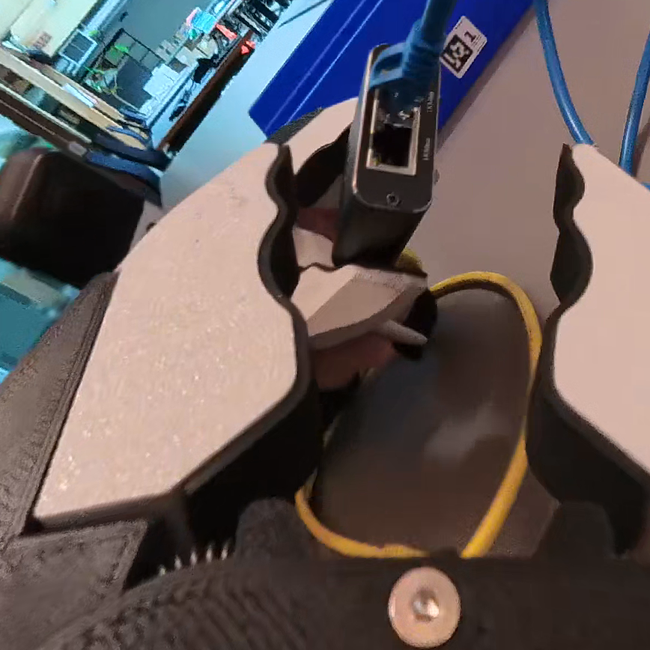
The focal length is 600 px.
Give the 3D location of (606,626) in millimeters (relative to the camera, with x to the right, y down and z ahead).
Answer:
(23, 23, 53)

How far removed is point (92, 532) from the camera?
0.230 feet

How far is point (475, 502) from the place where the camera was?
0.839 feet

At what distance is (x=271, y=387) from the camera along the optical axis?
7.8 cm

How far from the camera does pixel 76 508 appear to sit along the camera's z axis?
7.2 centimetres

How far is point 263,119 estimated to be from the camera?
1.984ft

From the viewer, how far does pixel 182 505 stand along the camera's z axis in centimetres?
7.1

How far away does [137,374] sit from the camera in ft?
0.271

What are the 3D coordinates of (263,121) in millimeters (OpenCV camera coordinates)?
(-60, -214, 606)

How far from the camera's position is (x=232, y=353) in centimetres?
8.3

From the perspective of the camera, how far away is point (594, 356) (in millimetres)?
76
